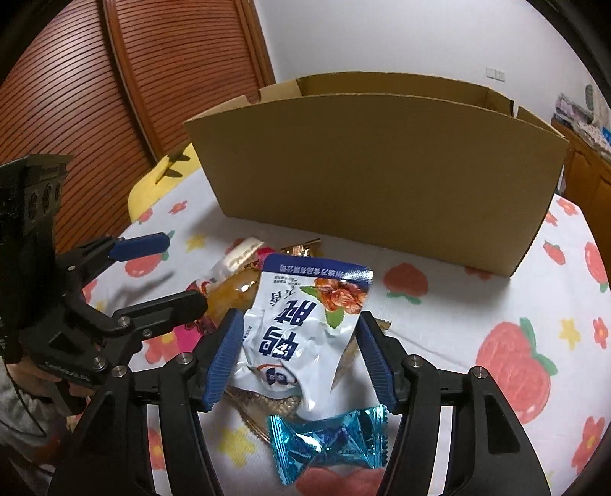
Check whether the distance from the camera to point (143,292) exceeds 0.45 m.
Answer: No
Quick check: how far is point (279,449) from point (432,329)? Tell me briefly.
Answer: My estimate is 0.116 m.
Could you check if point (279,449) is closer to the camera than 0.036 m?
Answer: No
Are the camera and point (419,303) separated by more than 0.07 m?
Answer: Yes
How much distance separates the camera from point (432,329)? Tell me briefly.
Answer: 0.130 m from the camera.
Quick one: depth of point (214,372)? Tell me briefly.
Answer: 0.074 m from the camera.
